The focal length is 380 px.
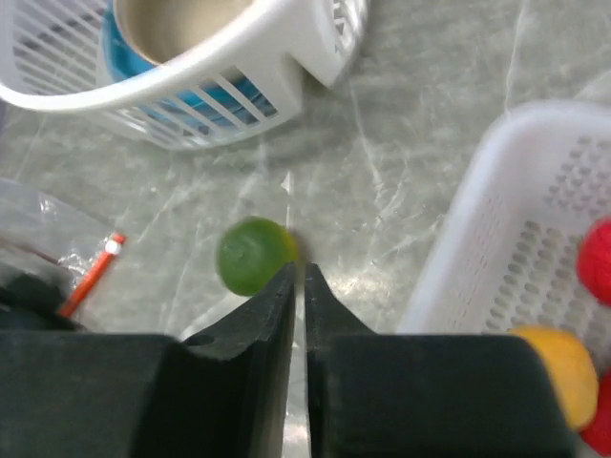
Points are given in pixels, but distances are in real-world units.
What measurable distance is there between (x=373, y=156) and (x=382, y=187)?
0.034 meters

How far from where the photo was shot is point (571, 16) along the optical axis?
333 mm

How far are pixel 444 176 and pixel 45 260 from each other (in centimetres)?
50.4

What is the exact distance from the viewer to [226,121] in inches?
14.72

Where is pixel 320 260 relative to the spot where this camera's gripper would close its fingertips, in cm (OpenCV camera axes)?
(1.2, 1.4, 21.1)

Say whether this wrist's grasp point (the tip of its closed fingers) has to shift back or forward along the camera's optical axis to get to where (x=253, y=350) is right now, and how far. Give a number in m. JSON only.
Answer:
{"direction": "back", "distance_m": 0.075}

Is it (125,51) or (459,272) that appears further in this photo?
(125,51)

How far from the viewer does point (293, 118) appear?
0.409m

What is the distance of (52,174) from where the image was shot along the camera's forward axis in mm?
527

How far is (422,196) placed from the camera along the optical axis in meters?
0.341

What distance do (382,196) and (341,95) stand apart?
12.2 centimetres

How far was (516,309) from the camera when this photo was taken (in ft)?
0.953

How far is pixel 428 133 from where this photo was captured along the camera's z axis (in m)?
0.353

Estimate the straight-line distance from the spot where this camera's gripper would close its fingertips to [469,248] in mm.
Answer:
137

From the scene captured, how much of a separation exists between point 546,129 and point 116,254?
1.473ft

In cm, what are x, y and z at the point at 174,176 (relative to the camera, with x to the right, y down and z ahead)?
(-16.6, -6.0, 44.8)

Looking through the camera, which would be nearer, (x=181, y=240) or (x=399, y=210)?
(x=399, y=210)

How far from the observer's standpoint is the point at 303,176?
38.8 cm

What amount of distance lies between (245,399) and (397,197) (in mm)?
301

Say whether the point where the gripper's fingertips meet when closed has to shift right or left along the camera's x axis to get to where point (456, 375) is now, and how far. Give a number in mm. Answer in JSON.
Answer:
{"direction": "right", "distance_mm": 18}

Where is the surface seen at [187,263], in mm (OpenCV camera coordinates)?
(-138, 40, 412)

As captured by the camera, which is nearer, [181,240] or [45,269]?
[181,240]

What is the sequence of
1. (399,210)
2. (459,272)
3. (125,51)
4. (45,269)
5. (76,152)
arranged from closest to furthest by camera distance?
(459,272) < (399,210) < (125,51) < (45,269) < (76,152)

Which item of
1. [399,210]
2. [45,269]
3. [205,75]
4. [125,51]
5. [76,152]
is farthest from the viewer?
[76,152]

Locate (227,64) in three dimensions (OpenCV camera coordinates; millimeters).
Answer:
(-65, -123, 283)

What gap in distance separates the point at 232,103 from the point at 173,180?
15.1 cm

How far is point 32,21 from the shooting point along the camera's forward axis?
47.1 centimetres
